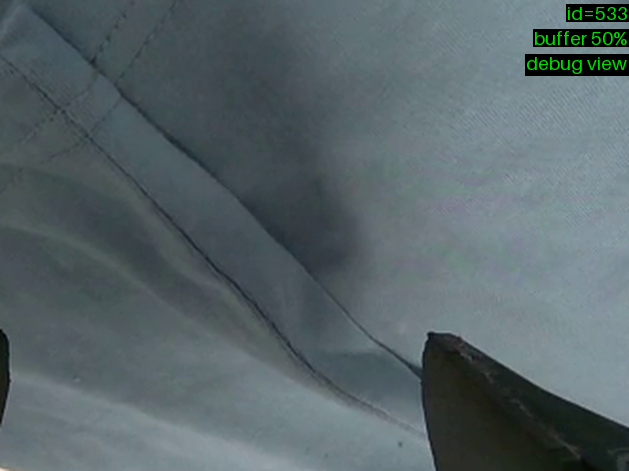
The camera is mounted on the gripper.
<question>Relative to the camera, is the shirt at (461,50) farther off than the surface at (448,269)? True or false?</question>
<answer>false</answer>
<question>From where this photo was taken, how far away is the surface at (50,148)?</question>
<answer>0.13 meters</answer>
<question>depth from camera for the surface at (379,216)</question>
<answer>0.17 meters</answer>
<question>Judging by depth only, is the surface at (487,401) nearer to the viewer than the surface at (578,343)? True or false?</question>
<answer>true</answer>
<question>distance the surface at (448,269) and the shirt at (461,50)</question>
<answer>0.06 meters</answer>
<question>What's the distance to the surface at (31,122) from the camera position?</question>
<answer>0.13 meters</answer>
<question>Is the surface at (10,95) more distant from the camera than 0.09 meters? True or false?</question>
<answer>true</answer>
